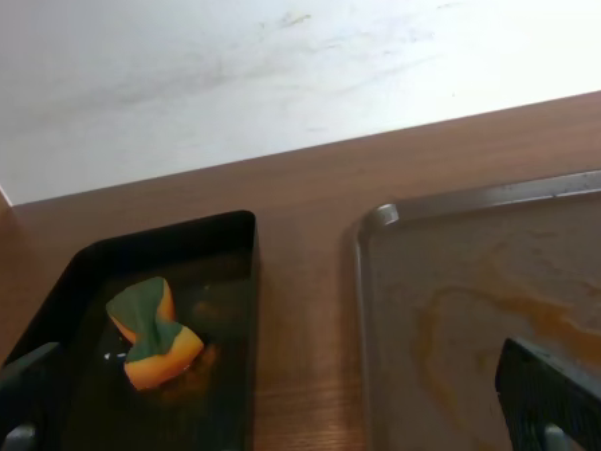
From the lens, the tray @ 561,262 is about 320 millimetres away.
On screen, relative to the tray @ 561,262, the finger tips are lower.
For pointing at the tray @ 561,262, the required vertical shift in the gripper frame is down.
